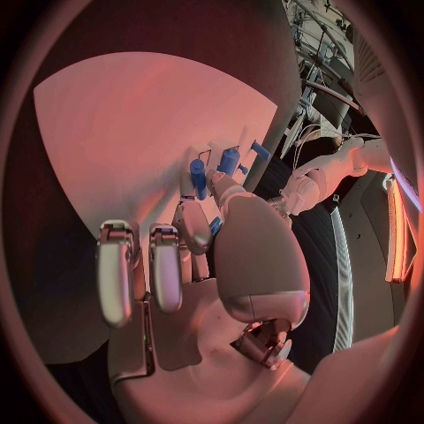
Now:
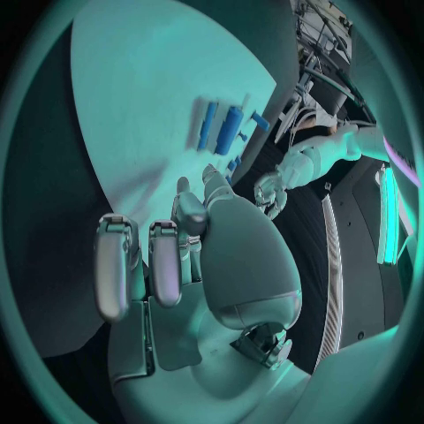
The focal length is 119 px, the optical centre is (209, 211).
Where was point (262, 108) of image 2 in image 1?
[262, 136]
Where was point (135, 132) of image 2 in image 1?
[125, 196]
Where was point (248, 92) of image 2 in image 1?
[246, 124]
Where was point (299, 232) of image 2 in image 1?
[308, 250]
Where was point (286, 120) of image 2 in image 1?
[291, 135]
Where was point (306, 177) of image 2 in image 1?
[311, 202]
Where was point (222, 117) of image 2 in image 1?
[216, 163]
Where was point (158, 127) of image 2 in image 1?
[148, 186]
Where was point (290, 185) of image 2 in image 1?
[294, 211]
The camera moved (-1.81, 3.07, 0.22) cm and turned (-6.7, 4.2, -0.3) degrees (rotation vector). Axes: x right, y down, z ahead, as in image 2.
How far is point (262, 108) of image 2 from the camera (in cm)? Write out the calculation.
Same point in image 1: (262, 136)
Lens distortion: too large to triangulate
Depth by eye ≈ 25.3 cm
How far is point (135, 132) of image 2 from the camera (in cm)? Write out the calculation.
Same point in image 1: (125, 196)
Lens distortion: too large to triangulate
Depth by eye ≈ 7.8 cm
